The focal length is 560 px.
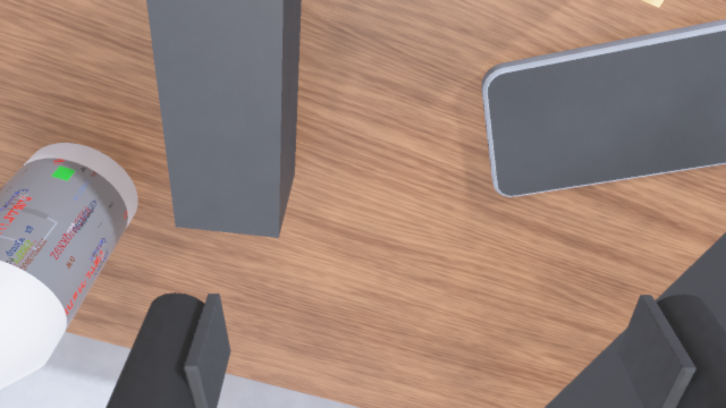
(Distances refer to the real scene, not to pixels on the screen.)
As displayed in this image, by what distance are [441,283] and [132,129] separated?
196mm

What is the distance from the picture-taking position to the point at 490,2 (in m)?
0.239

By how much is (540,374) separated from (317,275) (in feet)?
0.582

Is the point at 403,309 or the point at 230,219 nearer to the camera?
the point at 230,219

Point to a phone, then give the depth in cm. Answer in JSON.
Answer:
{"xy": [608, 111], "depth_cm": 25.9}

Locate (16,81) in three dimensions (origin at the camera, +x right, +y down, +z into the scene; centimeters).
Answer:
(-16.8, -6.0, 27.1)

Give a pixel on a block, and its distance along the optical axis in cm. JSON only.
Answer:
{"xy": [228, 109], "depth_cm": 21.6}

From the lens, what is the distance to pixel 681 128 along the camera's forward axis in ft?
0.861

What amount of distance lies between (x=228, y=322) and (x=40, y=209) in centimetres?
15.4

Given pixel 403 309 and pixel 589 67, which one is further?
pixel 403 309

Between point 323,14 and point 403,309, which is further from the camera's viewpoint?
point 403,309

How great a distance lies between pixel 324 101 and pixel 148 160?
10.2 cm

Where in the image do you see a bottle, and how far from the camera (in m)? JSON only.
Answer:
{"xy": [55, 246], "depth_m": 0.244}

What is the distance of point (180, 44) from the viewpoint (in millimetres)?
201

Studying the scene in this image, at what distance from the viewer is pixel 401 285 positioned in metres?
0.344

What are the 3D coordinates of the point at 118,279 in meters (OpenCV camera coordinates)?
(-0.154, 0.048, 0.352)

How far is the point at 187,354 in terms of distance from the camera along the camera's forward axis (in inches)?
3.62

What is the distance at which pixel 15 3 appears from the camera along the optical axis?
248mm

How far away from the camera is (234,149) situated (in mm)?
227

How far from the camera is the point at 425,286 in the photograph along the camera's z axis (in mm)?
344
